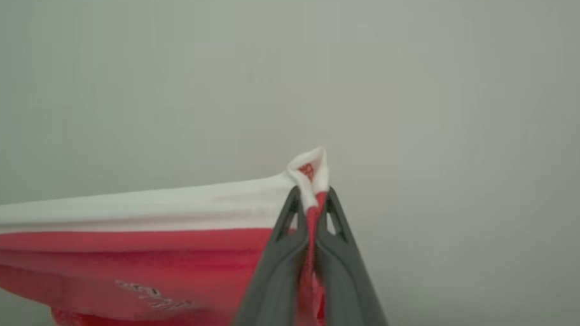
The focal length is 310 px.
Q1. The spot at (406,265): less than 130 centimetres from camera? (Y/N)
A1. Y.

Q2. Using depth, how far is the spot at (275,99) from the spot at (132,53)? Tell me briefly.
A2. It comes to 28.9 centimetres.

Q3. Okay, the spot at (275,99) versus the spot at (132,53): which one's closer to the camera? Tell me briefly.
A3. It looks like the spot at (275,99) is nearer.

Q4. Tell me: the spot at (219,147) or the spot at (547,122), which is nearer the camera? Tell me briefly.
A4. the spot at (547,122)

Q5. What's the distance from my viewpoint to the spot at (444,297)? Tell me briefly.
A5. The camera is 50.6 centimetres from the spot at (444,297).

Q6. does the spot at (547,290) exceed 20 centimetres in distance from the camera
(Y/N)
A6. Y.

